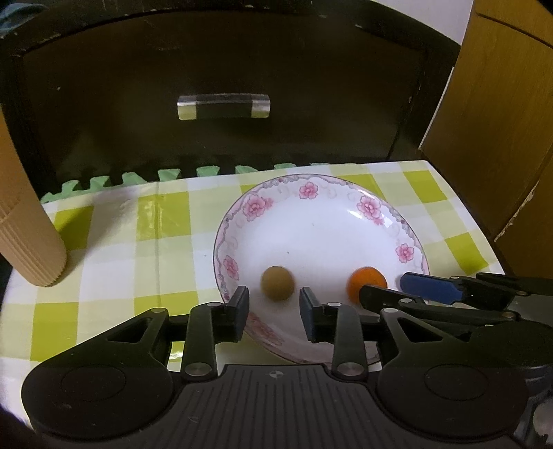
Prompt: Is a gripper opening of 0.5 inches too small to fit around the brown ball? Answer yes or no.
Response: yes

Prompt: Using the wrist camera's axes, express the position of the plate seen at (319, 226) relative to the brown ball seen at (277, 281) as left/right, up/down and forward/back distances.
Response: 1.6 inches to the right; 1.8 inches up; 1.8 inches forward

